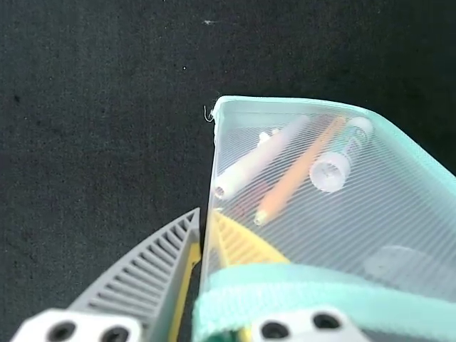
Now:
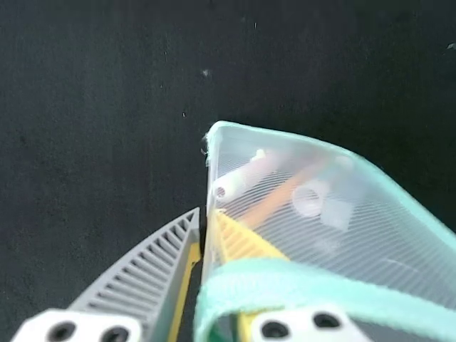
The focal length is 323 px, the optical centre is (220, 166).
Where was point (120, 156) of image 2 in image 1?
[118, 116]
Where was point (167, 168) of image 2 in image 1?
[167, 129]
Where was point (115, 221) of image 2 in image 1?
[114, 183]
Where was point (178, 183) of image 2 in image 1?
[178, 145]
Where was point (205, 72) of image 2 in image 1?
[207, 26]
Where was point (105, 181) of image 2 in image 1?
[104, 142]
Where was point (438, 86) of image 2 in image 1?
out of view
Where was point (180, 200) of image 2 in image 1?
[181, 162]
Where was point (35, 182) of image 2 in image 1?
[32, 142]
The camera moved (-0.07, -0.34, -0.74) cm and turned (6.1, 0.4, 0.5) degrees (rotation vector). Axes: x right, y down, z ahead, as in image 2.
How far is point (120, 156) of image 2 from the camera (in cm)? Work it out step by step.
Match in image 1: (118, 116)
Lens distortion: small
With the camera's turn undone = (118, 116) rotated by (-6.1, -0.4, -0.5) degrees = (116, 152)
Shift in x = 116 - 120 = -4 px, too small to triangulate
Estimated depth: about 28.4 cm
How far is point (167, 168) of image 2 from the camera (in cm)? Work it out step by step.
Match in image 1: (167, 129)
Lens distortion: small
With the camera's turn undone = (167, 129) rotated by (-6.1, -0.4, -0.5) degrees = (165, 164)
Shift in y = 164 - 168 = -4 px, too small to triangulate
Estimated depth: about 28.2 cm
